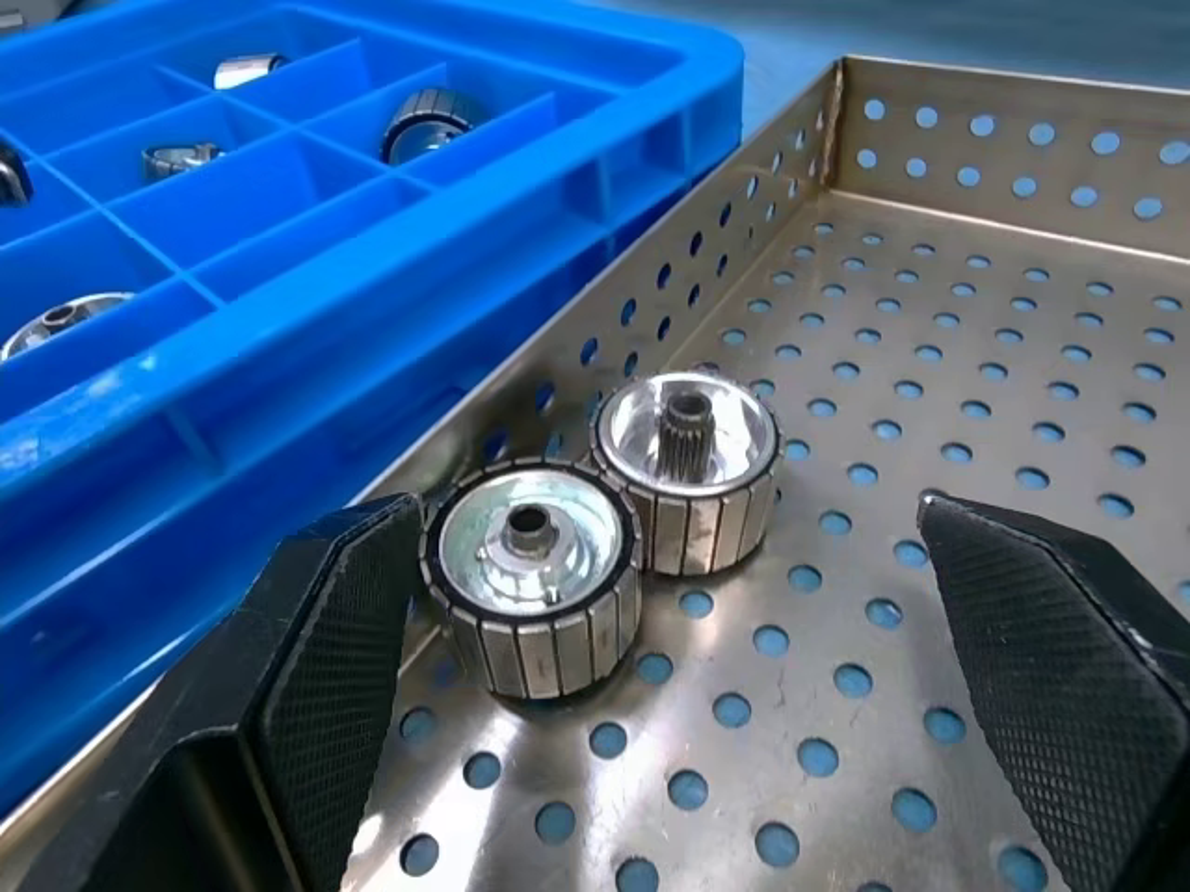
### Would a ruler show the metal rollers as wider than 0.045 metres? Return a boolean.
False

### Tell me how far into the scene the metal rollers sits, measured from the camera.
About 0.119 metres.

